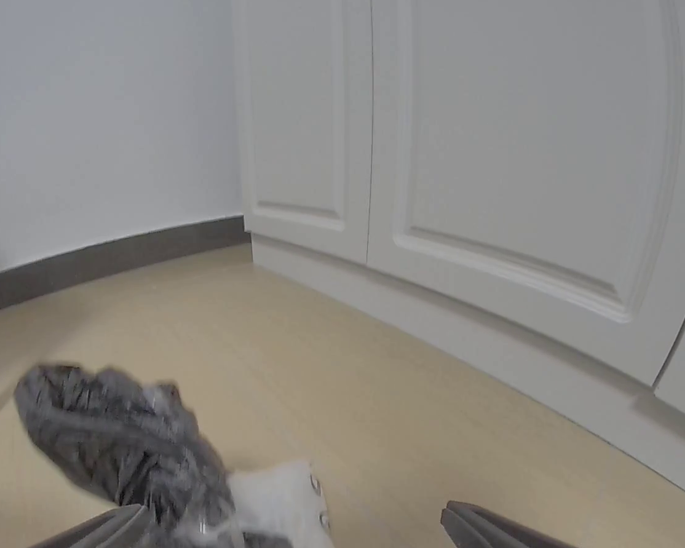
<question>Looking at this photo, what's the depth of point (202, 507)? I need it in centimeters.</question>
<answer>Its depth is about 9 centimeters.</answer>
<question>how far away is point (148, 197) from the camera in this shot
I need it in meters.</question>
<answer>It's roughly 0.77 meters from the lens.</answer>
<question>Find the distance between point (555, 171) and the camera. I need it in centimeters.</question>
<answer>It's 29 centimeters away.</answer>
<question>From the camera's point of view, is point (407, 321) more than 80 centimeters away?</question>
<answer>no</answer>
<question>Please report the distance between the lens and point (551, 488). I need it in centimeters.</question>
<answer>Around 23 centimeters.</answer>
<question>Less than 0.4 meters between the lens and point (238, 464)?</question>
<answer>yes</answer>
